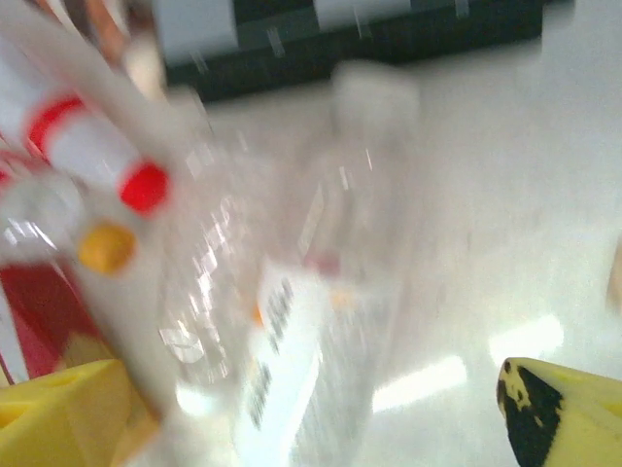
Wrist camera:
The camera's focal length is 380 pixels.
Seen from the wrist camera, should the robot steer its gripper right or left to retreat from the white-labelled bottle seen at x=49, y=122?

right

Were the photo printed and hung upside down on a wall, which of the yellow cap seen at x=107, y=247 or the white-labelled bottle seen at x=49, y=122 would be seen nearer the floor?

the white-labelled bottle

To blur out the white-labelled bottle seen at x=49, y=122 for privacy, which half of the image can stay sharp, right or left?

right

